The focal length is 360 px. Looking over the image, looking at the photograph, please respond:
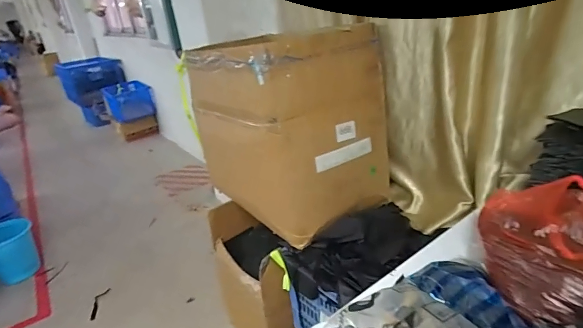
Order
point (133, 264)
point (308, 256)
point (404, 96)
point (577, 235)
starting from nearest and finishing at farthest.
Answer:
point (577, 235), point (308, 256), point (404, 96), point (133, 264)

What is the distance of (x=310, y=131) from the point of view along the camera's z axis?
983 millimetres

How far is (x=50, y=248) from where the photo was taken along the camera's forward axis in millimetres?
2070

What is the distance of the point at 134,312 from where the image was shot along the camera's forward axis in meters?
1.715

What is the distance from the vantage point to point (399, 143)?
4.069ft

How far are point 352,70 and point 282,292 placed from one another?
0.694 m

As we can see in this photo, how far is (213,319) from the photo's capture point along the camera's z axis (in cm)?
161.3

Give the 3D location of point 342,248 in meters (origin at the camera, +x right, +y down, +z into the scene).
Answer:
(0.142, 0.235, 1.009)

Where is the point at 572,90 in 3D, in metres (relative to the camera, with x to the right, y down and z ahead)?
(0.667, -0.174, 0.857)

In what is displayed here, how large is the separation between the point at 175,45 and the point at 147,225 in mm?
1152

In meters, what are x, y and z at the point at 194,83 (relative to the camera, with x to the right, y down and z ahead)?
(-0.357, -0.298, 1.331)

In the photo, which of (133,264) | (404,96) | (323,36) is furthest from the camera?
(133,264)

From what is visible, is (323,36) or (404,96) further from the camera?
(404,96)

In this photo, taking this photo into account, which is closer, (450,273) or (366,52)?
(450,273)

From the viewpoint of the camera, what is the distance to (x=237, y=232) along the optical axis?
4.873 ft

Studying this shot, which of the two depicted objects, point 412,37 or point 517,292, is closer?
point 517,292

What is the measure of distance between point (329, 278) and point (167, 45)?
1.961 meters

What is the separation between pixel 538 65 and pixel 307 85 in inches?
22.31

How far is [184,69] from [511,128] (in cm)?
109.5

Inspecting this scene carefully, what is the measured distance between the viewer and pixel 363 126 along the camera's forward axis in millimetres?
1073

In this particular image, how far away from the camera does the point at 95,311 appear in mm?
1756

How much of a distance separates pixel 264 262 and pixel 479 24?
2.962 ft

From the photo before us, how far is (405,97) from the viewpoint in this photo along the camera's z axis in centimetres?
117.9
